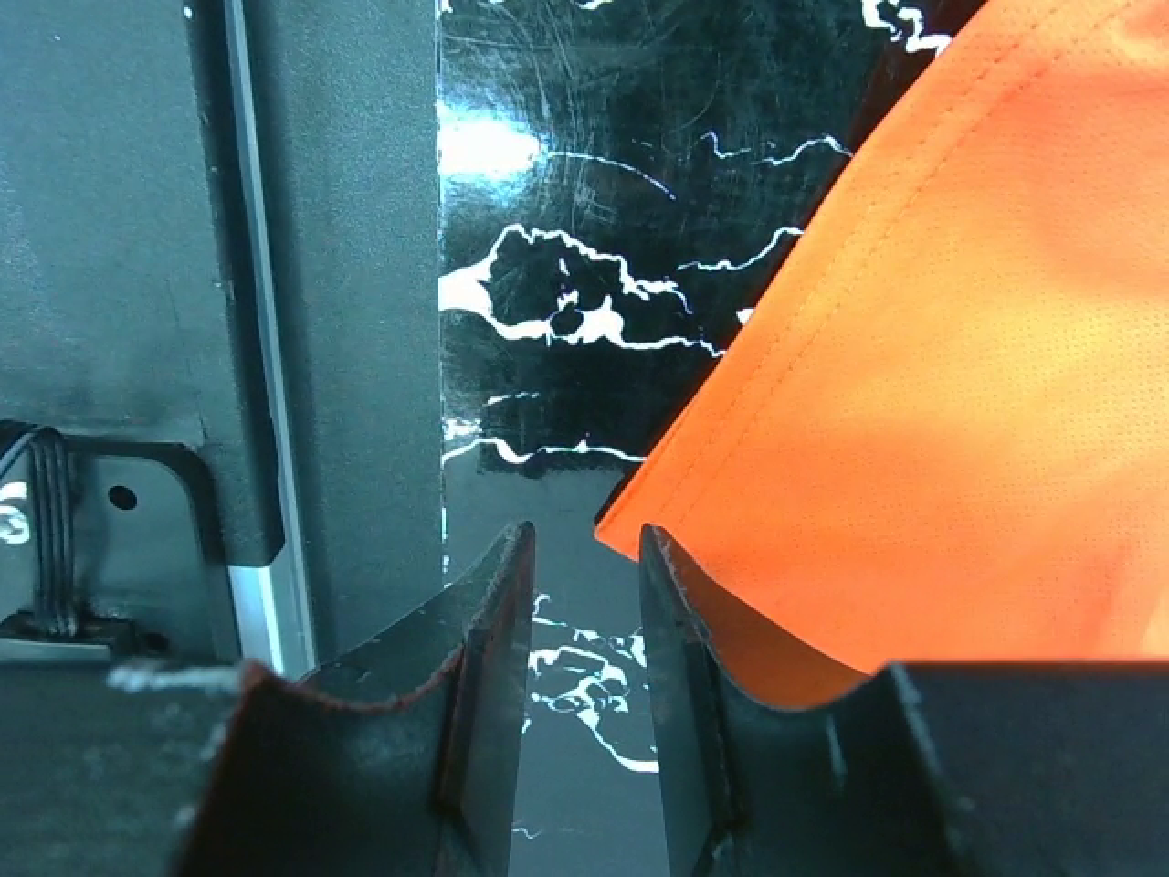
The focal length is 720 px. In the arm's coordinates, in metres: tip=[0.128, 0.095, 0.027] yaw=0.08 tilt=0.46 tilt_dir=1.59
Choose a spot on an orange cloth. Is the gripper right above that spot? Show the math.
Orange cloth: pixel (919, 461)
Going straight down, the gripper lands at: (581, 492)
Error right in the image: about 0.077 m
Error up in the image: about 0.009 m
Image right, in the arm's axes = (cos(yaw), sin(yaw)) = (cos(0.08), sin(0.08)) = (0.997, 0.080)
Image up, in the arm's axes = (-sin(yaw), cos(yaw)) = (-0.080, 0.997)
Move = error right * image right + error up * image up = 0.077 * (0.997, 0.080) + 0.009 * (-0.080, 0.997) = (0.076, 0.015) m
Goal = tip + move = (0.128, 0.095) + (0.076, 0.015) = (0.204, 0.110) m
Distance to move = sqrt(0.076^2 + 0.015^2) = 0.077 m
Lined up (within 0.02 m)? 0.077 >= 0.02, so no
